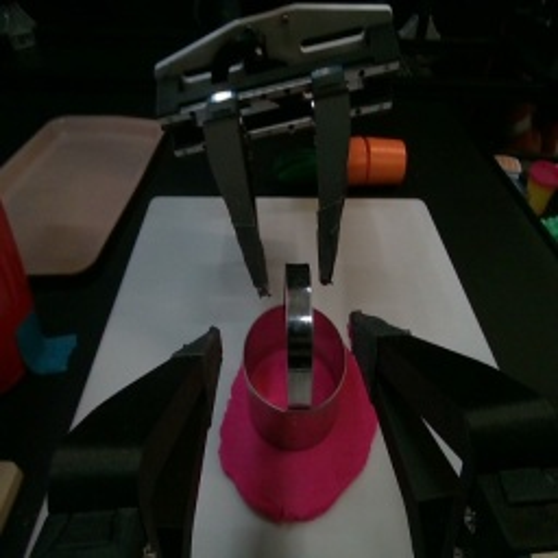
[request] Looking at this photo, what's the depth of pixel x=397, y=452, in mm? Just the number.
[reply] 110
[request] Roughly how far is pixel x=107, y=81 from pixel x=397, y=452 in the actual scene, in mm? Just the number.
[reply] 506
[request] distance from camera to pixel x=25, y=352, in mm? Just the number.
[reply] 202
[request] What is the depth value of pixel x=107, y=81, in mm? Just the number.
[reply] 460
[request] Checking: how far is pixel x=484, y=282 from my camera right now, in mm? Just the number.
[reply] 260
[request] If you measured straight from pixel x=508, y=423 to pixel x=25, y=352 with a ruler, what would you get, in mm? Just the number.
[reply] 240
[request] I want to know how far pixel x=203, y=378 is from the camera. Give it in mm. Just the number.
[reply] 117
[request] i need the depth for pixel x=508, y=423
Give it in mm. Just the number.
[reply] 73
